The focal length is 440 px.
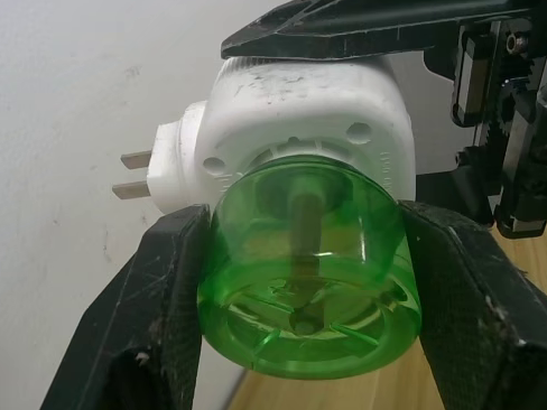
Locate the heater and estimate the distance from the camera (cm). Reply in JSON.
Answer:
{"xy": [297, 131], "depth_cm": 9.2}

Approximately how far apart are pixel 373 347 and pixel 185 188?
0.058 meters

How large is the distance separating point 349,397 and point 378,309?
11.84 inches

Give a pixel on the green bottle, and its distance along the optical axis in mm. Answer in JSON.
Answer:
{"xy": [304, 255], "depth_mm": 78}

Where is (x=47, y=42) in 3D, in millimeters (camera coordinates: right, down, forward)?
(-111, -80, 209)

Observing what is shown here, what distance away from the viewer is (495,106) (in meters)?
0.118

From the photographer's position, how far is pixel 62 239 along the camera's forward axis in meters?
0.226

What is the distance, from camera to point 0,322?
0.662ft

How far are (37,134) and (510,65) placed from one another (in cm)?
20.1

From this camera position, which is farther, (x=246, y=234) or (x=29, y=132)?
(x=29, y=132)

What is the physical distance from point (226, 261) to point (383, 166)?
41mm

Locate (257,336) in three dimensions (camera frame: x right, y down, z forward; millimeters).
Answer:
(-3, 26, 87)

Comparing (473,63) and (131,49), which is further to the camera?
(131,49)

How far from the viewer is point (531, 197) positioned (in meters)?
0.115

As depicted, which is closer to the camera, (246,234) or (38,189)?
(246,234)

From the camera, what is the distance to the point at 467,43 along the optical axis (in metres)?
0.107

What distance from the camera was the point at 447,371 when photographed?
75mm

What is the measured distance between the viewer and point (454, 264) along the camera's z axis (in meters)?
0.071

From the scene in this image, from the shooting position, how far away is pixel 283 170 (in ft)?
0.299
